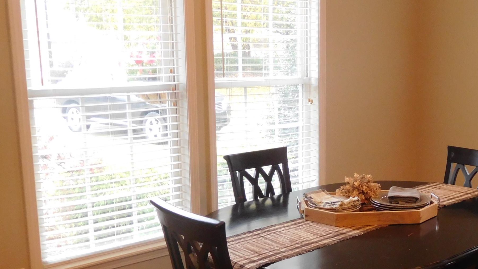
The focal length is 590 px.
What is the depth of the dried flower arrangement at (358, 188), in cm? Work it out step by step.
Endpoints: (336, 190), (380, 190)
True size ~ 20.9 cm
Size in pixels = 380 - 336 = 44 px
Distance from the camera = focal length * true size / size in pixels = 590 * 20.9 / 44 = 280.2 cm
